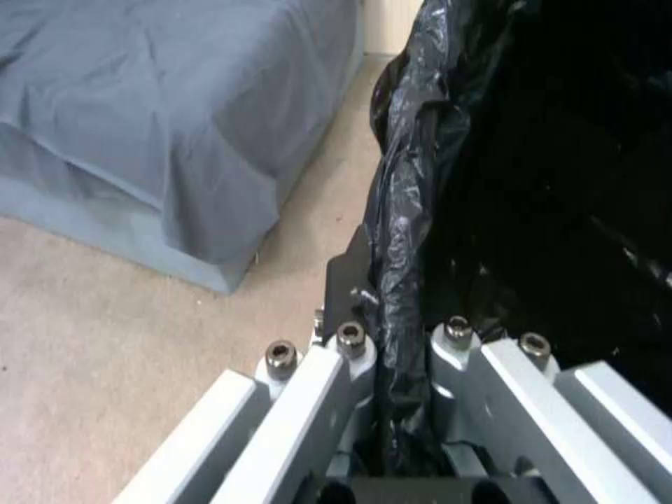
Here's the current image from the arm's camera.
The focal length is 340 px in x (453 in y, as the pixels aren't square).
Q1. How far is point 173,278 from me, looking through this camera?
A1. 69.6 cm

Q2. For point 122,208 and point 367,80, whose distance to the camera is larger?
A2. point 367,80

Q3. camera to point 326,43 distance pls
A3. 72.7 cm

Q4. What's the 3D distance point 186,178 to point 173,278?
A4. 29.1 cm

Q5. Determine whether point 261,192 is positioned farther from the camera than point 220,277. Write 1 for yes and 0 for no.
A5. 0

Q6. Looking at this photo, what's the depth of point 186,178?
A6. 46.1 cm

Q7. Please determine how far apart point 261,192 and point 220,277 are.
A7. 18.1 cm

